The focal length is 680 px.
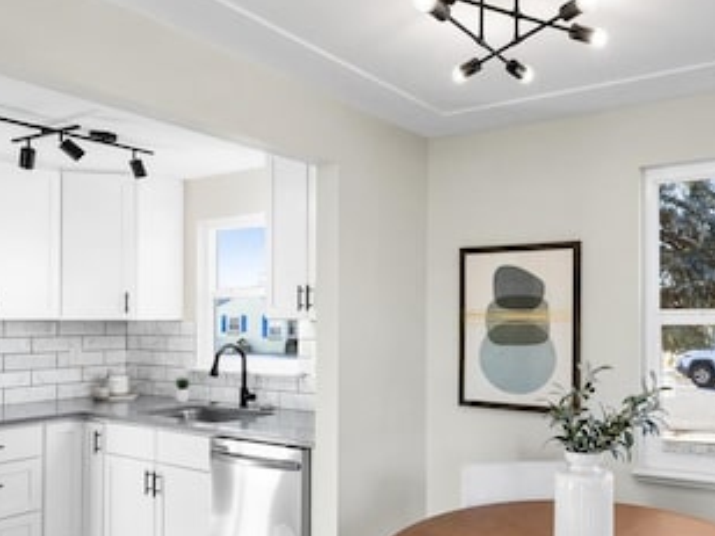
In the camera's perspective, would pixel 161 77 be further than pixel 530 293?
No

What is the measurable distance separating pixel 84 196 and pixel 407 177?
2.17 metres

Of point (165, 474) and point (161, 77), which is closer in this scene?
point (161, 77)

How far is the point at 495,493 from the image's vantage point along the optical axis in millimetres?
2709

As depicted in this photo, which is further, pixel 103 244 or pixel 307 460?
pixel 103 244

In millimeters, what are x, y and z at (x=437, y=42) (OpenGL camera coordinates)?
(290, 780, -2396)

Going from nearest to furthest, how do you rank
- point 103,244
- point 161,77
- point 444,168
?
point 161,77 < point 444,168 < point 103,244

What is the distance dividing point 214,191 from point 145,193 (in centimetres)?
42

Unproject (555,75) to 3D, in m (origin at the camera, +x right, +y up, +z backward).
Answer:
(0.79, 0.76, -2.63)

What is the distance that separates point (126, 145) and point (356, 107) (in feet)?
5.08

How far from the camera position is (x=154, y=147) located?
4067 mm

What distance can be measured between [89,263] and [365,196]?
84.3 inches

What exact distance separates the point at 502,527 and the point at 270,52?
73.3 inches

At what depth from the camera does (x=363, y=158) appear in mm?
3199

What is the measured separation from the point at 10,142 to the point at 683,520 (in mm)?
3816

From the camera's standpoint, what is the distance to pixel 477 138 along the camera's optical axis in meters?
3.41

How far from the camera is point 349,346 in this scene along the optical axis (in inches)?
121

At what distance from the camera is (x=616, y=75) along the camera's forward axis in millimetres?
2578

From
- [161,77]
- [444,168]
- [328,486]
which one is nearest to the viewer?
[161,77]

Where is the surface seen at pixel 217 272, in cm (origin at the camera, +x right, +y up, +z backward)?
(-88, -4, -470)

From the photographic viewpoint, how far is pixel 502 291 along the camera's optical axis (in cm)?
325

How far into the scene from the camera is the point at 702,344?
269cm

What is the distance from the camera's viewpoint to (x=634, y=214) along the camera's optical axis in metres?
2.85
